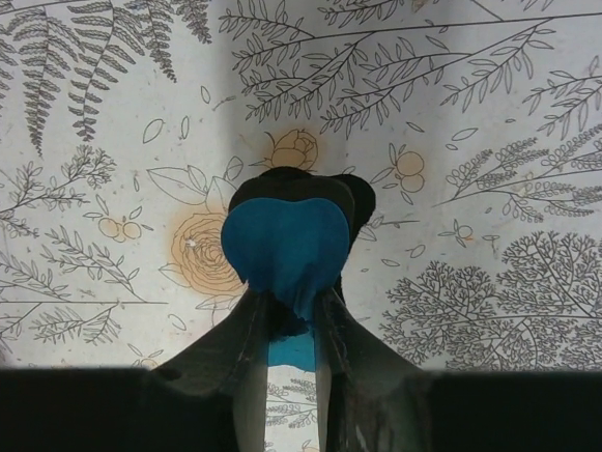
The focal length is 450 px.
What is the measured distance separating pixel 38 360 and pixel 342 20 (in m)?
0.219

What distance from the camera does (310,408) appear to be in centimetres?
22.7

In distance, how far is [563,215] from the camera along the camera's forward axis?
17.4cm

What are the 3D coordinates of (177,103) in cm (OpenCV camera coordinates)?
(-4.6, -4.6, 16.9)

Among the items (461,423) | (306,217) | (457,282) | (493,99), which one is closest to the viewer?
(461,423)

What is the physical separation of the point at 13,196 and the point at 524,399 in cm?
21.3

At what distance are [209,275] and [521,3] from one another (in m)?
0.155

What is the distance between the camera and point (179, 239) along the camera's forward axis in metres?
0.193

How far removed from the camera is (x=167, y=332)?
214mm

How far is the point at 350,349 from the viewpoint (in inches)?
3.37

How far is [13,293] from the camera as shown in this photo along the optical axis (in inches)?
8.37

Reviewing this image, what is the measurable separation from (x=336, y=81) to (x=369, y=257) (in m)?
0.072

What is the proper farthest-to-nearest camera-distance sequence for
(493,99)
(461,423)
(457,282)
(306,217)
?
1. (457,282)
2. (493,99)
3. (306,217)
4. (461,423)

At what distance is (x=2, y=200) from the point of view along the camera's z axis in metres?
0.192

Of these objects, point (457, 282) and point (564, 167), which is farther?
point (457, 282)

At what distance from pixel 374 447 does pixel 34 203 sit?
19.2cm

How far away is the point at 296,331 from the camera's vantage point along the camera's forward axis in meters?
0.136

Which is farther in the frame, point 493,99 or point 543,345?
point 543,345

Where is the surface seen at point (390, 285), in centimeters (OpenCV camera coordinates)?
(3.8, 2.6, 19.4)

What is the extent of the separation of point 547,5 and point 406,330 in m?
0.135

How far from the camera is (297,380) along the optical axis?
0.220 metres

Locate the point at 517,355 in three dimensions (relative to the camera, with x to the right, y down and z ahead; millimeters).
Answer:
(98, 59, 203)
